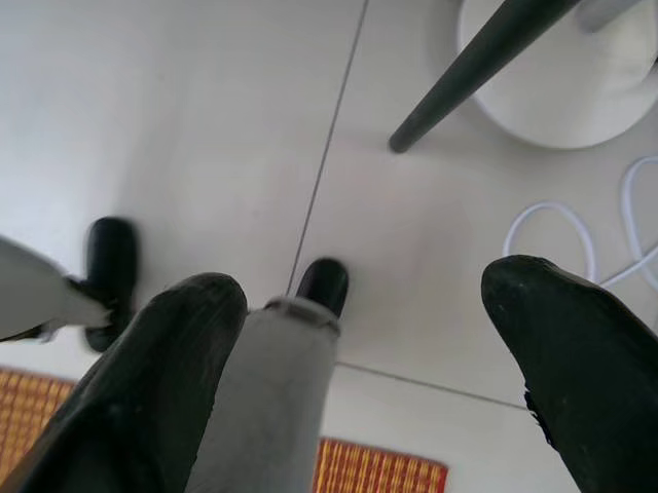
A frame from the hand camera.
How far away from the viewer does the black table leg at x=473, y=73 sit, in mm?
~257mm
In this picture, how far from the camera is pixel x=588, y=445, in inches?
~2.7in
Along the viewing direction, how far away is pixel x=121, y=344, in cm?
~6.5cm
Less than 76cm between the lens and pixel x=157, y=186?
yes
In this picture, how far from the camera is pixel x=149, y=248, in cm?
~59.0cm
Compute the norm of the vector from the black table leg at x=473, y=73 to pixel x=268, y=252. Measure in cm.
~40.0cm
